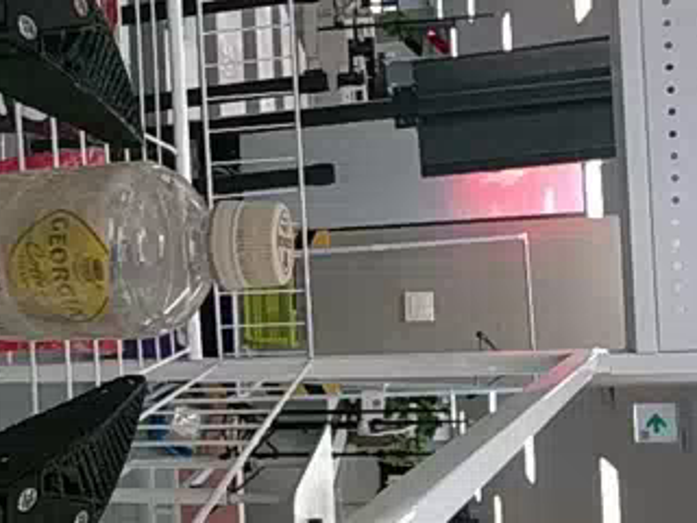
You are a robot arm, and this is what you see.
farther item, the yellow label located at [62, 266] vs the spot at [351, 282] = the spot at [351, 282]
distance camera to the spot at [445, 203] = 2.05 m
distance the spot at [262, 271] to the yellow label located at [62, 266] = 0.06 m
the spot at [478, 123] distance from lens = 1.32 m
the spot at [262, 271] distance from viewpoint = 0.16 m
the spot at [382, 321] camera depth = 2.04 m
